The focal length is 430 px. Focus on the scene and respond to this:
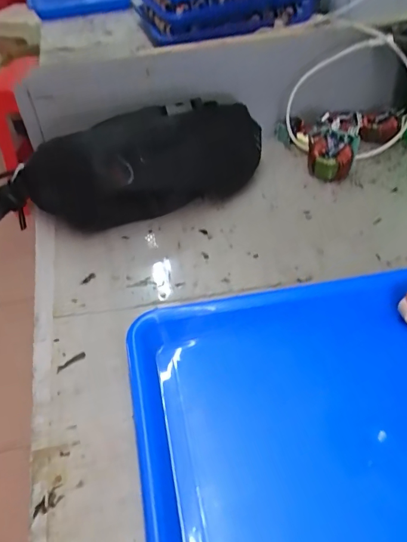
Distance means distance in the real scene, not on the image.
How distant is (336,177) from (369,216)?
69 mm

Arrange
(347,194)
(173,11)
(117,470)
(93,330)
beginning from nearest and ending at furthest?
(117,470) → (93,330) → (347,194) → (173,11)

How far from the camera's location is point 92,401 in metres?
0.33

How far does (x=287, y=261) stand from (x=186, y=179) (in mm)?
149

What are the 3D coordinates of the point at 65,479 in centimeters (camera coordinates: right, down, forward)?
(-9.5, 14.5, 28.9)

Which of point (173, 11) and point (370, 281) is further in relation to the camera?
point (173, 11)

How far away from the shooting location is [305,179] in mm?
519

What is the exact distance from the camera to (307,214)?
470 mm

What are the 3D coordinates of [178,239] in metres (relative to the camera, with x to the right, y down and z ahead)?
(-0.026, -0.033, 0.447)

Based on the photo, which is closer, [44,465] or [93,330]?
[44,465]

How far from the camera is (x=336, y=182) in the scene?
0.51 metres

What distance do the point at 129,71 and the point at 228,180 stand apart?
165mm

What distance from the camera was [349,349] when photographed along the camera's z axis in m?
0.34

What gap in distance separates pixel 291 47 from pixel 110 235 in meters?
0.30

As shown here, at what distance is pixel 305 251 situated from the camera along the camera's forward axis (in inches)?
17.08

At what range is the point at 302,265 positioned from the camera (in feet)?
1.38

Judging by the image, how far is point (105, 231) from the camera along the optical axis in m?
0.47

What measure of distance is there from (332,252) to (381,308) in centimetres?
9.0

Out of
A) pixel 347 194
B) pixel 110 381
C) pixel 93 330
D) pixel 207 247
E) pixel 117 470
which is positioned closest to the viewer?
pixel 117 470

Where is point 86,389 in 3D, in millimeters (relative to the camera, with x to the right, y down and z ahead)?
(-93, 95, 336)

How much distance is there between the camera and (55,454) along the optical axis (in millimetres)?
300

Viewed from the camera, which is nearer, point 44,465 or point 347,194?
point 44,465

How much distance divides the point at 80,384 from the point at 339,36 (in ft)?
1.54
